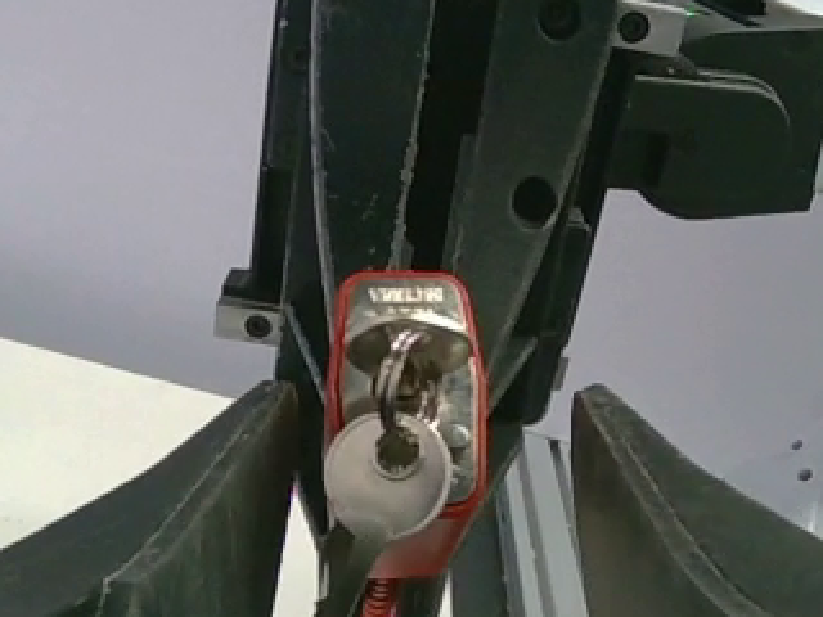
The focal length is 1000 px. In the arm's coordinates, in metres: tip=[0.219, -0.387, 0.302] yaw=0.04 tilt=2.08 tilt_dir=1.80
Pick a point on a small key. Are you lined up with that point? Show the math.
Small key: at (381, 502)
Spot straight below the gripper: below the image
Error right in the image ≈ -0.004 m
Error up in the image ≈ -0.019 m (measured parallel to the ground, though from here the point appears above the landing spot)
Image right, in the arm's axes = (cos(yaw), sin(yaw)) = (cos(0.04), sin(0.04)) = (0.999, 0.040)
Image up, in the arm's axes = (-sin(yaw), cos(yaw)) = (-0.040, 0.999)
Move = error right × image right + error up × image up = -0.004 × (0.999, 0.040) + (-0.019) × (-0.040, 0.999) = (-0.003, -0.019) m
Target = tip + move = (0.219, -0.387) + (-0.003, -0.019) = (0.216, -0.406) m
Length of the move = √((-0.003)² + (-0.019)²) = 0.019 m
Lined up (within 0.02 m)? 0.019 < 0.02, so yes
